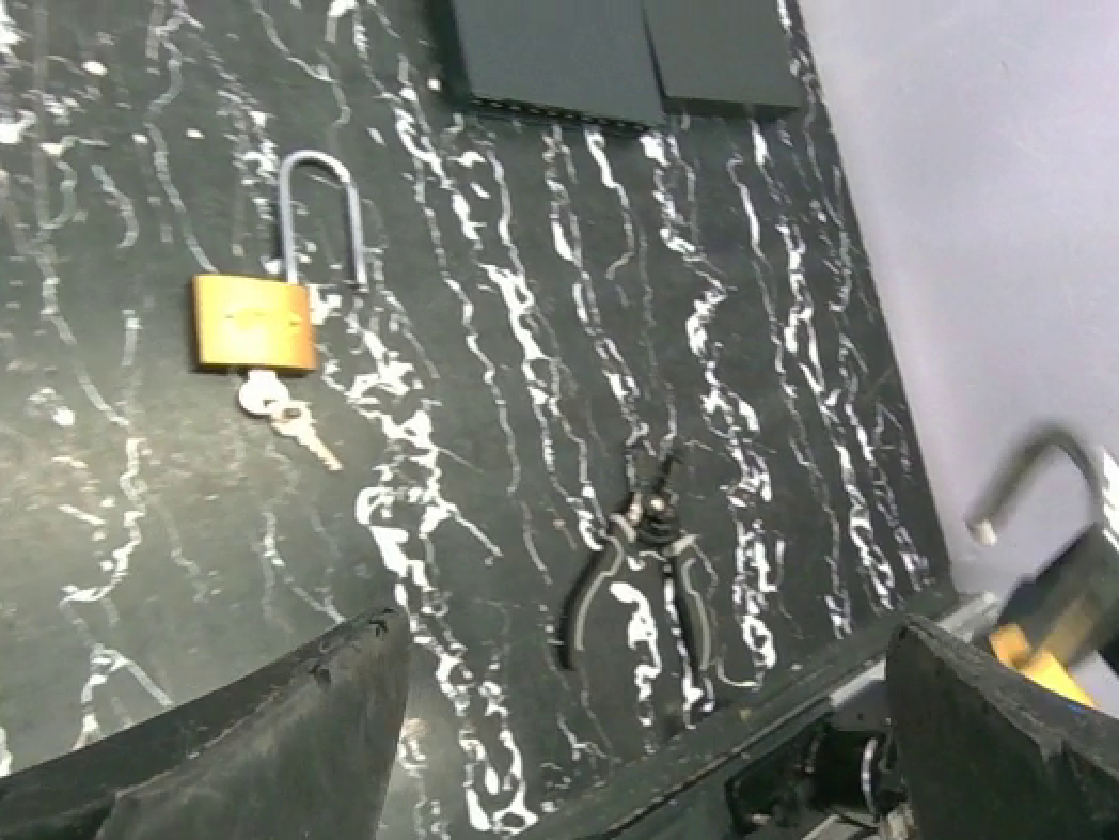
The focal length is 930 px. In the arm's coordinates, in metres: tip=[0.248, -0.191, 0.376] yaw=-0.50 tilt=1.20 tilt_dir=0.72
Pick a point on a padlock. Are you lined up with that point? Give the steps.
Padlock: at (257, 332)
Where the gripper would land, going straight down: (119, 667)
Offset right in the image ≈ 0.041 m
Offset up in the image ≈ 0.167 m
Image right, in the arm's axes = (cos(yaw), sin(yaw)) = (cos(-0.50), sin(-0.50)) = (0.878, -0.479)
Image up, in the arm's axes = (-sin(yaw), cos(yaw)) = (0.479, 0.878)
Move = offset right × image right + offset up × image up = 0.041 × (0.878, -0.479) + 0.167 × (0.479, 0.878) = (0.116, 0.127) m
Target = tip + move = (0.248, -0.191) + (0.116, 0.127) = (0.364, -0.064) m
Length of the move = √(0.116² + 0.127²) = 0.172 m
Lined up (within 0.02 m)? 0.172 ≥ 0.02, so no
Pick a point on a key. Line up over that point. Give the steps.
Key: at (293, 422)
Where the gripper would land, going straight down: (119, 667)
Offset right in the image ≈ 0.068 m
Offset up in the image ≈ 0.128 m
Image right, in the arm's axes = (cos(yaw), sin(yaw)) = (cos(-0.50), sin(-0.50)) = (0.878, -0.479)
Image up, in the arm's axes = (-sin(yaw), cos(yaw)) = (0.479, 0.878)
Move = offset right × image right + offset up × image up = 0.068 × (0.878, -0.479) + 0.128 × (0.479, 0.878) = (0.121, 0.080) m
Target = tip + move = (0.248, -0.191) + (0.121, 0.080) = (0.369, -0.111) m
Length of the move = √(0.121² + 0.080²) = 0.145 m
Lined up to begin with (within 0.02 m)? 0.145 ≥ 0.02, so no
